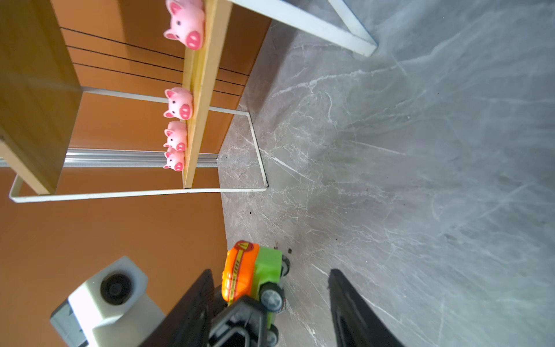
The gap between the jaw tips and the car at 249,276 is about 0.012m.
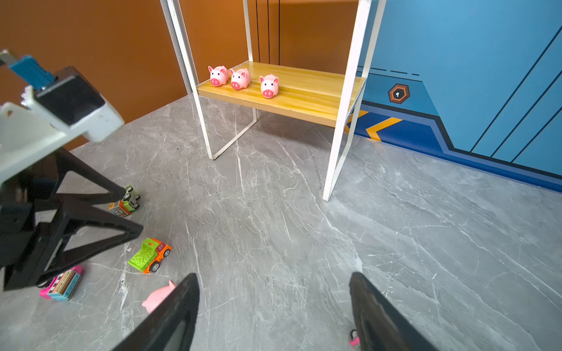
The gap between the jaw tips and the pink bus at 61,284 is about 0.347m.
